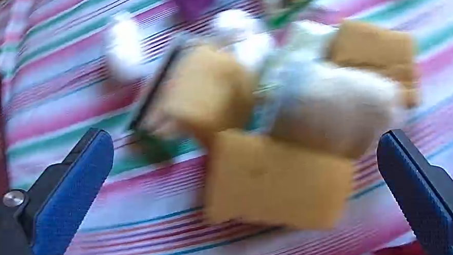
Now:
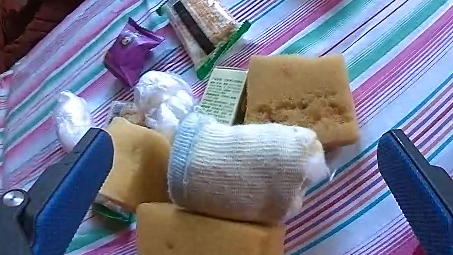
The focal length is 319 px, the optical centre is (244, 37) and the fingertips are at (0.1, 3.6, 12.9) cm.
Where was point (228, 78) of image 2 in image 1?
[310, 31]
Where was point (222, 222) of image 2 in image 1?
[311, 153]
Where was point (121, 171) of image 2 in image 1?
[208, 94]
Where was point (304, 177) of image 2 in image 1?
[388, 122]
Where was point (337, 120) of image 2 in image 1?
[403, 85]
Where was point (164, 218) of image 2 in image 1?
[251, 145]
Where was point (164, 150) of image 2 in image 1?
[249, 83]
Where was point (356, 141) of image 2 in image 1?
[415, 105]
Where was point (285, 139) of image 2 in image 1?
[381, 84]
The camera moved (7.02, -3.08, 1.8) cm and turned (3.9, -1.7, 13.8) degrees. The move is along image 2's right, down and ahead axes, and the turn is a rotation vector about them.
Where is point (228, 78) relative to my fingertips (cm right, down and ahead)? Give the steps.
Match in image 1: (310, 31)
Lens distortion: small
Without the rotation = (310, 31) rotated by (-3.9, 1.7, -13.8) degrees = (319, 36)
Parallax in x = 319 - 228 = 91 px
Pixels from centre = 319 - 244 = 75 px
Depth = (focal length * move right - pixels from centre * move ahead) / parallax = (319 * 7.02 - 75 * 1.8) / 91 = (2239.38 - 135) / 91 = 2104.38 / 91 = 23.1 cm
Right of the camera = (x - centre x) * depth / focal length = (228 - 244) * 23.1 / 319 = -1.2 cm
Down from the camera = (y - centre y) * depth / focal length = (78 - 37) * 23.1 / 319 = 3.0 cm
From the fingertips = (right, down, depth) - fingertips = (-1.2, 3.0, 23.1) - (0.1, 3.6, 12.9) = (-1.3, -0.6, 10.2) cm
Between the fingers? no
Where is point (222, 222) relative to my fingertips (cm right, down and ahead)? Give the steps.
Match in image 1: (311, 153)
Lens distortion: too large to triangulate
Estimated depth ≈ 14.0 cm
Right of the camera ≈ -1.1 cm
Down from the camera ≈ 9.3 cm
From the fingertips = (right, down, depth) - fingertips = (-1.1, 9.3, 14.0) - (0.1, 3.6, 12.9) = (-1.2, 5.7, 1.1) cm
Between the fingers? no
